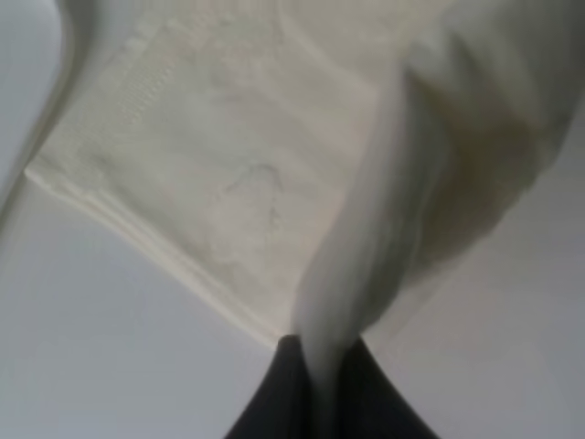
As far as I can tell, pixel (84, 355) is 21.7 cm from the camera.
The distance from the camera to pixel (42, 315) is 22.2 cm.
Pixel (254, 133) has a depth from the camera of 21.6 cm.
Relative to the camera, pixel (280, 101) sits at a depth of 21.5 cm.
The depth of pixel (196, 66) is 22.0 cm.
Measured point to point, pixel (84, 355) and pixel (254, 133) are 10.8 cm apart.
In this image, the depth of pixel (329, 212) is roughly 20.9 cm.
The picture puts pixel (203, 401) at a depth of 20.9 cm.
